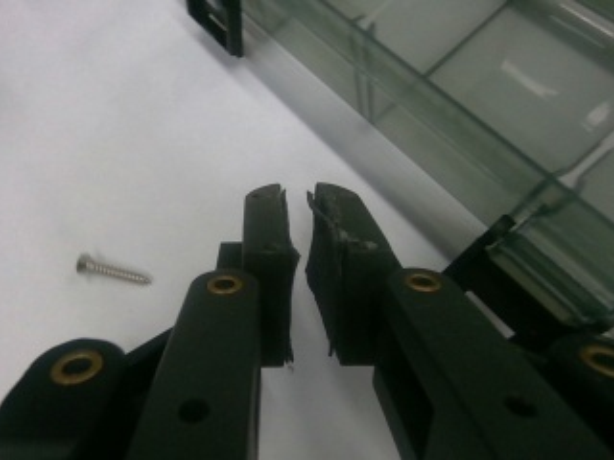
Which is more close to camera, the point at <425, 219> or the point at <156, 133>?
point at <425, 219>
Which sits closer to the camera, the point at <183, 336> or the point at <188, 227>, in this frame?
point at <183, 336>
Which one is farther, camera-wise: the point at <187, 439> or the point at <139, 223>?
point at <139, 223>
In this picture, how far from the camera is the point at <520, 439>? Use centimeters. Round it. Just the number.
5
